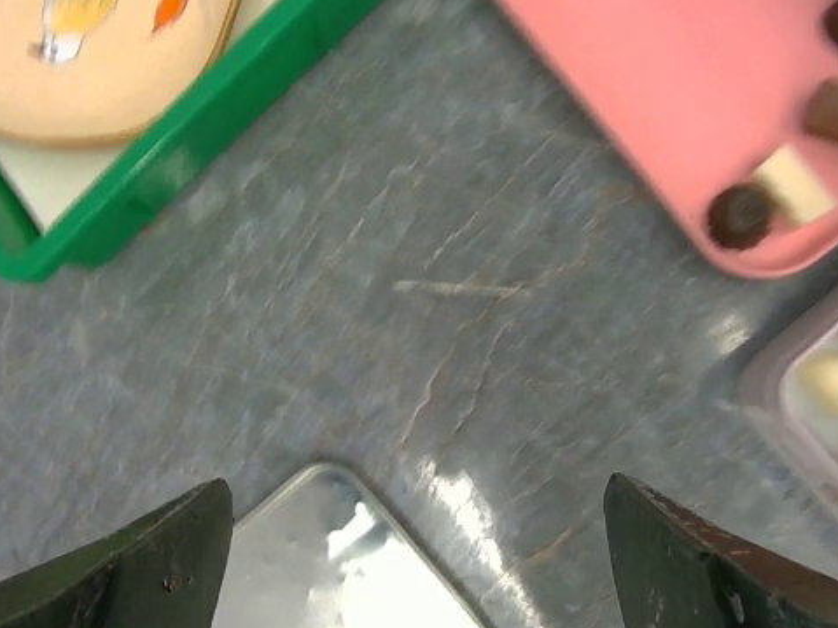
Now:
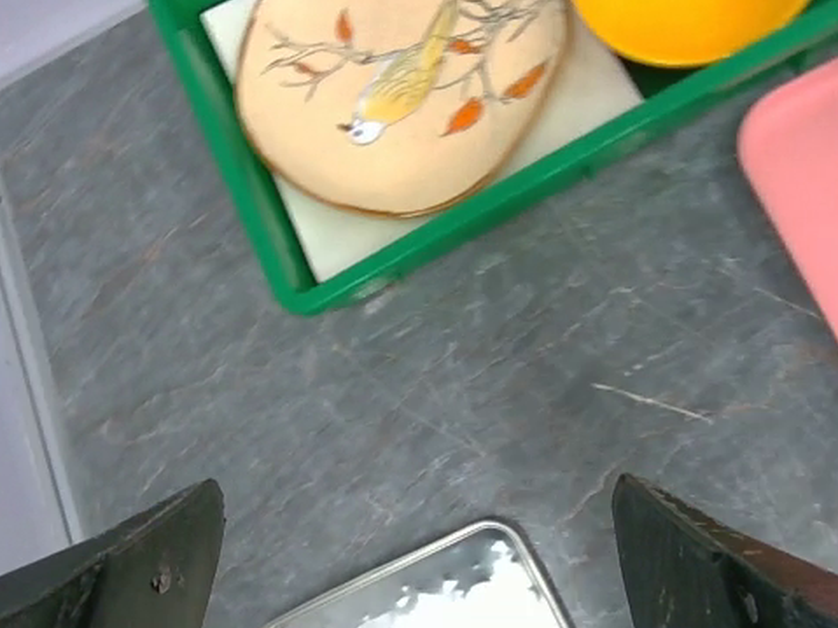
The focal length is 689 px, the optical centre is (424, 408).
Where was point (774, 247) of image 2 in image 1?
[553, 81]
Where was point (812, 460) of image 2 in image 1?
[644, 310]
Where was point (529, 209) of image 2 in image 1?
[278, 101]
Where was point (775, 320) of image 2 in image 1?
[572, 164]
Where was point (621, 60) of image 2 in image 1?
out of view
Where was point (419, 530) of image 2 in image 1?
[247, 495]
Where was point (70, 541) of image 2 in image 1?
out of view
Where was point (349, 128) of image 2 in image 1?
[41, 48]
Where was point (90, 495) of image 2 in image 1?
out of view
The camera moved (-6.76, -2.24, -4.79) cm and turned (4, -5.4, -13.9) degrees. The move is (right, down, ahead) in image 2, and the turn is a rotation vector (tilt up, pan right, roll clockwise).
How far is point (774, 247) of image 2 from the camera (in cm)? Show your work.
Match in image 1: (553, 81)
Lens distortion: small
Without the rotation = (553, 81) rotated by (-4, 5.4, 13.9) degrees = (686, 178)
Parallax in x = 686 - 774 = -88 px
Pixels from centre = 686 - 424 = 262 px
Depth = (focal length × move right - pixels from centre × move ahead) / parallax = (689 × (-6.76) - 262 × (-4.79)) / (-88) = (-4657.64 - (-1254.98)) / (-88) = -3402.66 / (-88) = 38.7 cm
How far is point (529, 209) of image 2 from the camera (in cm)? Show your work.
Match in image 1: (278, 101)
Lens distortion: small
Without the rotation = (278, 101) rotated by (-4, 5.4, 13.9) degrees = (416, 142)
Parallax in x = 416 - 529 = -113 px
Pixels from centre = 416 - 424 = -8 px
Depth = (focal length × move right - pixels from centre × move ahead) / parallax = (689 × (-6.76) - (-8) × (-4.79)) / (-113) = (-4657.64 - 38.32) / (-113) = -4695.96 / (-113) = 41.6 cm
